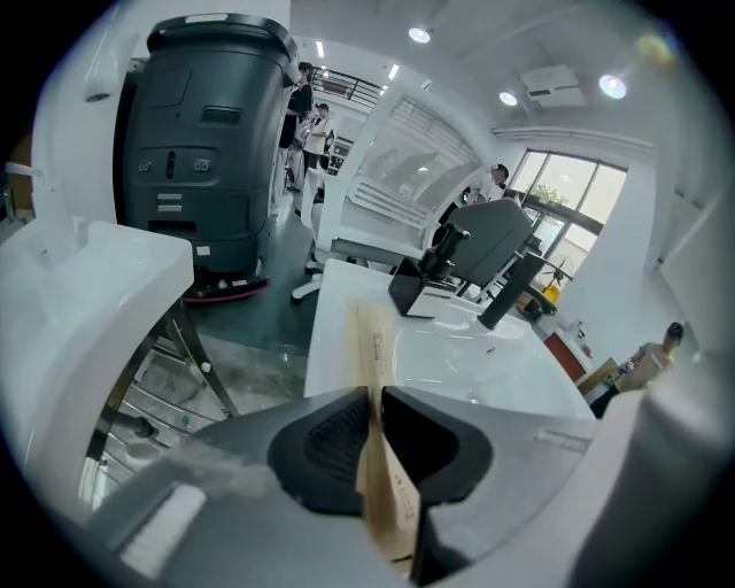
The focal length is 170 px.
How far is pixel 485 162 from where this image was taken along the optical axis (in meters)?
0.427

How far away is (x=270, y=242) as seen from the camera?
1047 millimetres

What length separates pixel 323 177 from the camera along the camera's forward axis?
1.436 ft

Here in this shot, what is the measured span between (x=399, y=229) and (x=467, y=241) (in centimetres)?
30.2

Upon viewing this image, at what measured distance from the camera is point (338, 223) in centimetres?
47.7

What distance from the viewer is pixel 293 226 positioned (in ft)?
4.479

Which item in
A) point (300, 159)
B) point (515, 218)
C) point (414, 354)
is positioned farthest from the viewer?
point (300, 159)

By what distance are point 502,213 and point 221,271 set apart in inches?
43.43

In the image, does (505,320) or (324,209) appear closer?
(505,320)

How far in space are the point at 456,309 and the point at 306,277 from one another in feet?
2.718

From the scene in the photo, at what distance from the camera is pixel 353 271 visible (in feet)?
0.858

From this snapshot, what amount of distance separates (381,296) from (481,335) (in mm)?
223

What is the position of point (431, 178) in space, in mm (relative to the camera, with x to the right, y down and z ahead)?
(201, -398, 495)

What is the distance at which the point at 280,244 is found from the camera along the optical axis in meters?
1.085

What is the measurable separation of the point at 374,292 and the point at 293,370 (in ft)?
1.699

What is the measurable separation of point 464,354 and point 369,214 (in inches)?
19.23

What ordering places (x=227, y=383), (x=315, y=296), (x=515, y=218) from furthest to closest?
(x=315, y=296), (x=515, y=218), (x=227, y=383)

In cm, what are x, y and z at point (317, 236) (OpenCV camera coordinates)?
(-16.0, -18.3, 48.7)

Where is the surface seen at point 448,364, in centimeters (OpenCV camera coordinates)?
(11.6, 10.1, 23.7)

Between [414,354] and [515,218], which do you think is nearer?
[414,354]

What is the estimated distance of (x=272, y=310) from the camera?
0.676 m

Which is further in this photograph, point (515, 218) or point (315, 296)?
point (315, 296)

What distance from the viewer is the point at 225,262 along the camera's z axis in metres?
0.529
